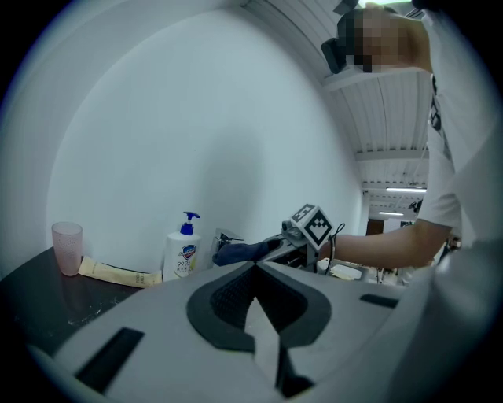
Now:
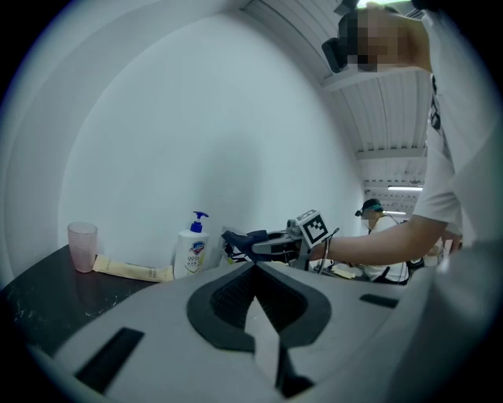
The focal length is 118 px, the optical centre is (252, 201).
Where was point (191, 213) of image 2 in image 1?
[181, 214]
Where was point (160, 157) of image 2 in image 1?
[150, 152]
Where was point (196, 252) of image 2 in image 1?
[187, 256]
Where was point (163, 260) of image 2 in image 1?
[151, 264]
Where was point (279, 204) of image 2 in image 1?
[277, 204]
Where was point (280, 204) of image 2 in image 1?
[278, 204]
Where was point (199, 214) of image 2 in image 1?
[190, 215]
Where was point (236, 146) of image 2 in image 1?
[232, 143]
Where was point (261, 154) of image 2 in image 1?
[259, 152]
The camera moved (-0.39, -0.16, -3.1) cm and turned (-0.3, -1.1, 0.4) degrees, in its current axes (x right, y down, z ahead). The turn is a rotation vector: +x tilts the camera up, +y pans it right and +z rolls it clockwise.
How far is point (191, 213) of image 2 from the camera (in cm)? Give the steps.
In image 1: (181, 214)
Lens distortion: too large to triangulate
Depth by eye ≈ 35.3 cm
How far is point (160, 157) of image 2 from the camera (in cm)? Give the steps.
In image 1: (150, 152)
Lens distortion: too large to triangulate
Depth by eye ≈ 29.0 cm
